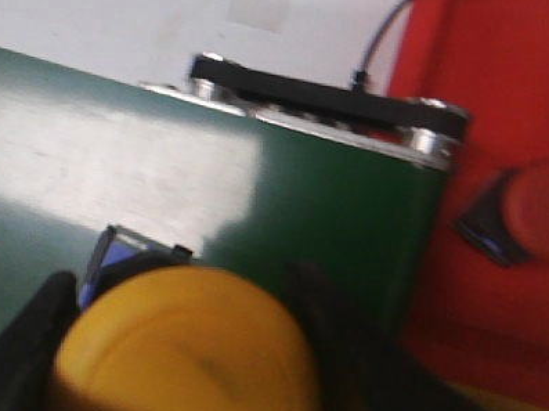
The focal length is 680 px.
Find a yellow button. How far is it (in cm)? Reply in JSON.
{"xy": [185, 384], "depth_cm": 8.6}
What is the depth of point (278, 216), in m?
0.264
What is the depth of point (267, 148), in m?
0.268
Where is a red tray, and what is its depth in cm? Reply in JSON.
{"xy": [502, 33], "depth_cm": 33.2}
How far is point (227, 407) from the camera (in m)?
0.085
